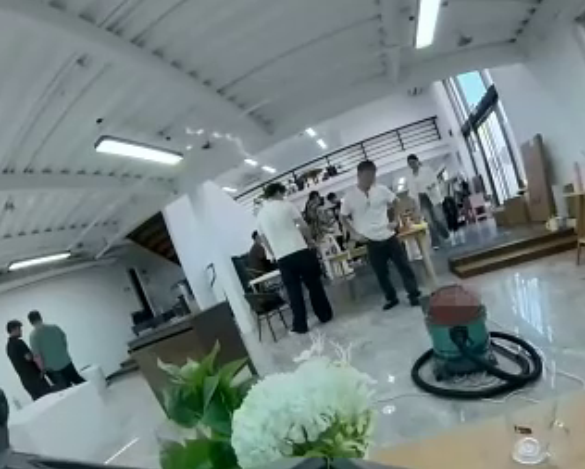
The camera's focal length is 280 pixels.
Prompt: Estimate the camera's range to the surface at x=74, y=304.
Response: 468 cm

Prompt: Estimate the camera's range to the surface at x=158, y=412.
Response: 221 cm

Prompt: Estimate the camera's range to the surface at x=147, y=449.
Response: 155 cm

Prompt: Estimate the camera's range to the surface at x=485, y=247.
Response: 310 cm

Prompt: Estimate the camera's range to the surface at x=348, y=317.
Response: 297 cm

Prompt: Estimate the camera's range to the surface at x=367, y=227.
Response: 282 cm

